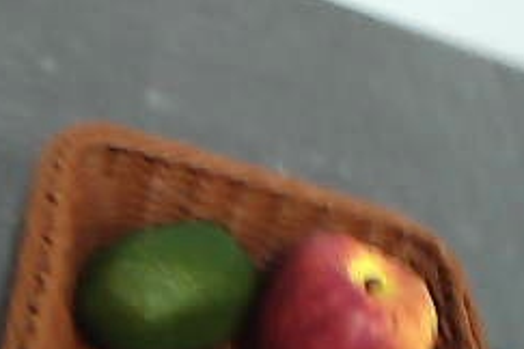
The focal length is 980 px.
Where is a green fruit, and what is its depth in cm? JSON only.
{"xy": [167, 291], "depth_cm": 37.3}
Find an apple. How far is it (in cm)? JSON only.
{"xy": [343, 339], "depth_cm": 37.3}
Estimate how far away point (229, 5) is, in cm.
68.7
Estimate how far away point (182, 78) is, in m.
0.595
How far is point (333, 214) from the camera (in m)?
0.443
